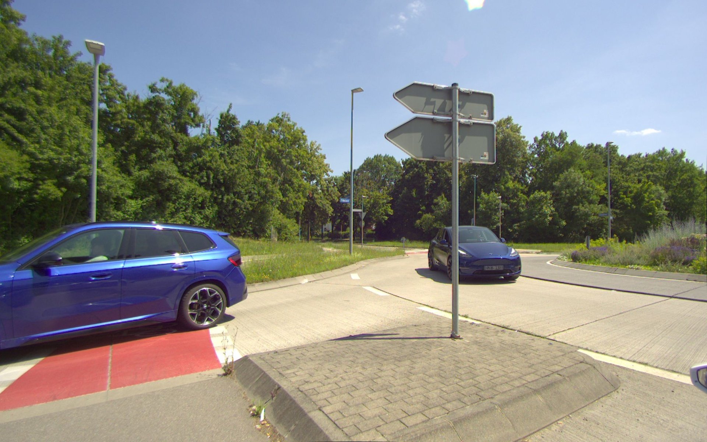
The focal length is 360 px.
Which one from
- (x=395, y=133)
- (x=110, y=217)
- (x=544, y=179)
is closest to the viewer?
(x=395, y=133)

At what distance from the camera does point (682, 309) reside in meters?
6.33

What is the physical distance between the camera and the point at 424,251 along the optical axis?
14.2 m

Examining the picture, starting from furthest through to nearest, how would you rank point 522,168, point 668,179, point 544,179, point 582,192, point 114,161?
point 668,179, point 522,168, point 544,179, point 582,192, point 114,161

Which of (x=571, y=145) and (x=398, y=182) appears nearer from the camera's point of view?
(x=571, y=145)

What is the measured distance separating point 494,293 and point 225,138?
23.2m

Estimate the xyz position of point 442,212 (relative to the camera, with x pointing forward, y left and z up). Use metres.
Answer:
(55.43, -13.13, 1.64)

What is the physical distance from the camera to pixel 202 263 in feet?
18.4

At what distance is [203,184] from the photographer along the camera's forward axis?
77.4 feet

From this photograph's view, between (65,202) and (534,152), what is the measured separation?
55632 millimetres

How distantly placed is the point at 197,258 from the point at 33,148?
46.5 ft

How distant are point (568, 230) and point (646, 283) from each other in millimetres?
50097

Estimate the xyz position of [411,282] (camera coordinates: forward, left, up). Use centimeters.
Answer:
(986, -150, -153)

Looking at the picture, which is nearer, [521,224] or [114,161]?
[114,161]

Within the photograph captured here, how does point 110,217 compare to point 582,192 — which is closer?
point 110,217

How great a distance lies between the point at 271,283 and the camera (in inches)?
388

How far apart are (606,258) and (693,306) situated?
641cm

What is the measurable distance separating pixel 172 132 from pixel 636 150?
75.4m

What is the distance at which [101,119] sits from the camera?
818 inches

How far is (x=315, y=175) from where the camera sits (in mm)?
49923

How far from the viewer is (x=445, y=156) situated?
4390mm

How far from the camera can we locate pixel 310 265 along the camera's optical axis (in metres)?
12.9

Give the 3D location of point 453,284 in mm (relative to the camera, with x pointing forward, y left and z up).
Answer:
(9442, -2532, -1526)
